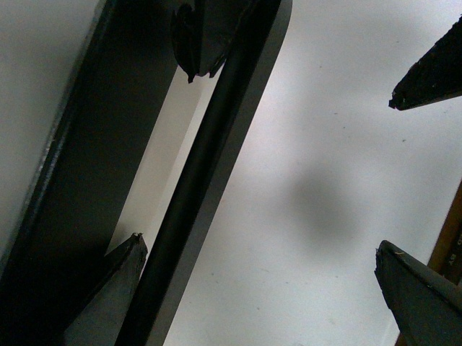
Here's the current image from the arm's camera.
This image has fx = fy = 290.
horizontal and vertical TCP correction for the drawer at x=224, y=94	0.01 metres to the left, then 0.05 metres up.
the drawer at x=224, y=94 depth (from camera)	0.08 metres.
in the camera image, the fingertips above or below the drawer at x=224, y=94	Below.
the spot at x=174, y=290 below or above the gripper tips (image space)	Below.
